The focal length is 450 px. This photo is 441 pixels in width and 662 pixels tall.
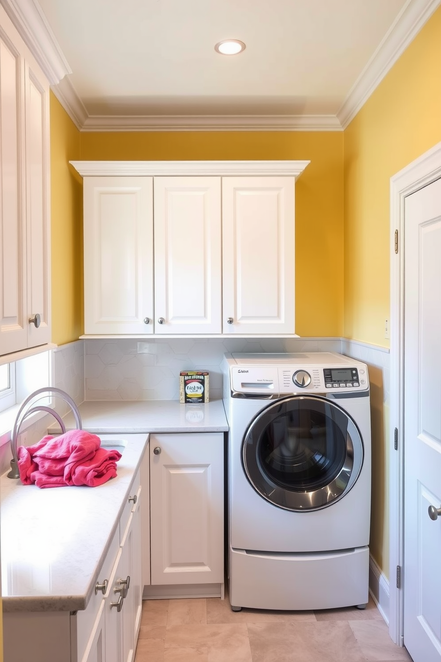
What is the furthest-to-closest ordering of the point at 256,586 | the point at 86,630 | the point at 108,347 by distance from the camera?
the point at 108,347, the point at 256,586, the point at 86,630

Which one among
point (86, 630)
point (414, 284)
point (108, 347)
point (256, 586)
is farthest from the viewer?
point (108, 347)

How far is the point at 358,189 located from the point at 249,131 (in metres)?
0.77

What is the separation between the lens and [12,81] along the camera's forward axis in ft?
3.74

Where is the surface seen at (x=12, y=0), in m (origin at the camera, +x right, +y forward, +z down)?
(-0.65, 1.41, -1.04)

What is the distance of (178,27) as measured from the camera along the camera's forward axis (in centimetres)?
182

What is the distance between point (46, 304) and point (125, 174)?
4.04 feet

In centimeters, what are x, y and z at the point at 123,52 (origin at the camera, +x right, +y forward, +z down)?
(-43, 200, -124)

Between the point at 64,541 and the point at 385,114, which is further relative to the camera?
the point at 385,114

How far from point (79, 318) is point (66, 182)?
782 millimetres

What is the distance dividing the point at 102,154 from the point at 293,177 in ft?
3.86

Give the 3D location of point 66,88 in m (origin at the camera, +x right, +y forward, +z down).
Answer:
(-0.77, 2.27, -1.22)

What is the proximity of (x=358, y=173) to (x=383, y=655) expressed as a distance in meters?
2.34

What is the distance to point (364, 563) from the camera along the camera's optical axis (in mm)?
2178

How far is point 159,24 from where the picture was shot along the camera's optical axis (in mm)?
1798

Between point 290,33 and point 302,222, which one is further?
point 302,222

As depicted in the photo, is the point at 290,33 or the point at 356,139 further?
the point at 356,139

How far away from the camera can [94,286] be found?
7.96 ft

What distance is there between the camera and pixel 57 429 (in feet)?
7.12

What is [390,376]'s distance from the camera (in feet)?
6.70

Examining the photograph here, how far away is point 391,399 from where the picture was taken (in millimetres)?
2039

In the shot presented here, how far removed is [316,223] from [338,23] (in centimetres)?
115

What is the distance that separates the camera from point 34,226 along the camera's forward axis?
1.31 metres
